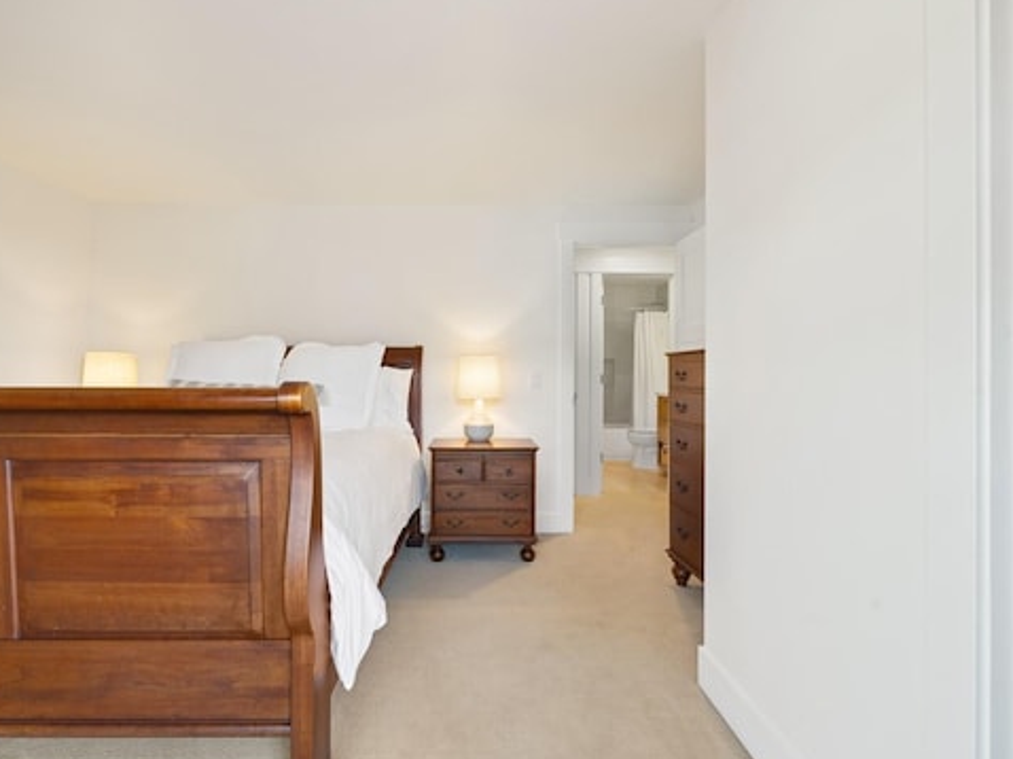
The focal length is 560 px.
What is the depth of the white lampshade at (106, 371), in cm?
359.0
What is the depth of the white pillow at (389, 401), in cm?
345.7
